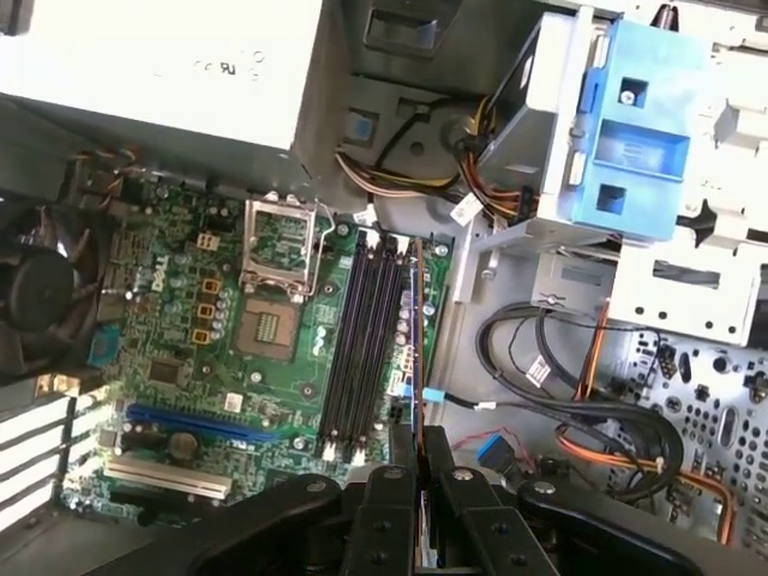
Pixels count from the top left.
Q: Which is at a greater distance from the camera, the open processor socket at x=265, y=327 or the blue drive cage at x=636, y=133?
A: The open processor socket
